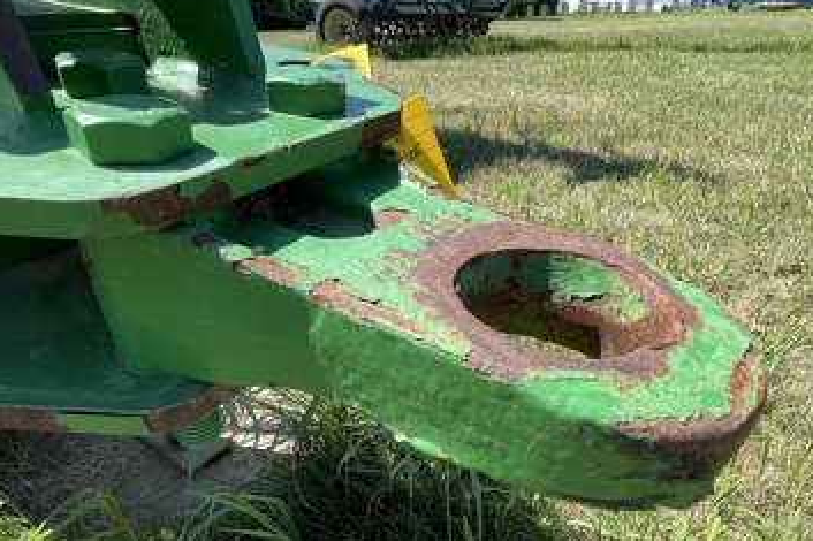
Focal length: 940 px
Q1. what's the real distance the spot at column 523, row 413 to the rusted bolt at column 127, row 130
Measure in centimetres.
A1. 19.3

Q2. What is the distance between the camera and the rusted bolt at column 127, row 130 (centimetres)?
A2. 37.3

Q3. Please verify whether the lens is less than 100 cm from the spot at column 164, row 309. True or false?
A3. True

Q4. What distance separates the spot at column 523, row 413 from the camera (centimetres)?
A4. 33.2

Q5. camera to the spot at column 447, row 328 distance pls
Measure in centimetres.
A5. 34.2

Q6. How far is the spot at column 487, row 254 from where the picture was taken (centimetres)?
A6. 37.0

